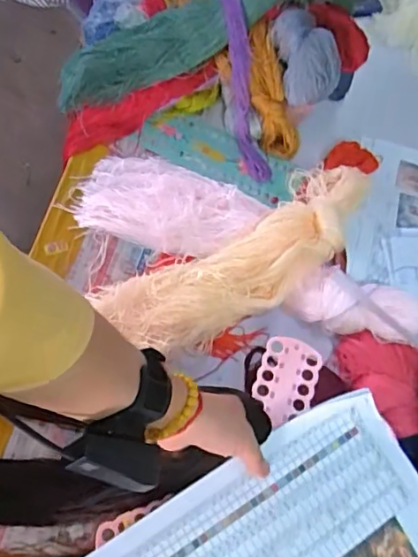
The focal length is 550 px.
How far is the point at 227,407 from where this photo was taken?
47.8 centimetres

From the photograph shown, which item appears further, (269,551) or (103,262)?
(103,262)

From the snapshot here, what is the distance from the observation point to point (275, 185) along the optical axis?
71.6cm

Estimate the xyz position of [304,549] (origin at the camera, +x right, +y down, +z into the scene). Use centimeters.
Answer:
(8.2, 23.6, 50.2)

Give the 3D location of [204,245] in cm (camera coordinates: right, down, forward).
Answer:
(-0.6, -4.1, 65.5)

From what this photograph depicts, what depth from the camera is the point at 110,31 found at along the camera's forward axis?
0.753 metres

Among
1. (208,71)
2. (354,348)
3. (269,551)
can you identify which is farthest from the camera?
(208,71)

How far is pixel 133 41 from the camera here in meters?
0.706

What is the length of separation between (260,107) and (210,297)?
25.6 centimetres

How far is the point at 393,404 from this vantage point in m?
0.584

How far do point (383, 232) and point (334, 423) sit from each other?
25.4cm

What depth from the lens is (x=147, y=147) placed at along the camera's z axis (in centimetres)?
72.0

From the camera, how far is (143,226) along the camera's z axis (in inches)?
26.09

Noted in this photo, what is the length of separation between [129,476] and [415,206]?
1.626 ft

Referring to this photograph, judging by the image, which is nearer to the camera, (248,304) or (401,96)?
(248,304)

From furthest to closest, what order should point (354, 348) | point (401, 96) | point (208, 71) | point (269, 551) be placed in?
point (401, 96), point (208, 71), point (354, 348), point (269, 551)

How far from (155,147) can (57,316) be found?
0.447 metres

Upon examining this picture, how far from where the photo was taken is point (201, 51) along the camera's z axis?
678mm

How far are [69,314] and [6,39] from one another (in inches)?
64.48

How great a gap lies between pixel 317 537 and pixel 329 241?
1.024ft

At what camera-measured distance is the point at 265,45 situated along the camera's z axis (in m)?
0.660

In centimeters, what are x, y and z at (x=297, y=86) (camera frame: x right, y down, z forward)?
(10.6, -23.5, 66.5)

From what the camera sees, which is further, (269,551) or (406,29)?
(406,29)
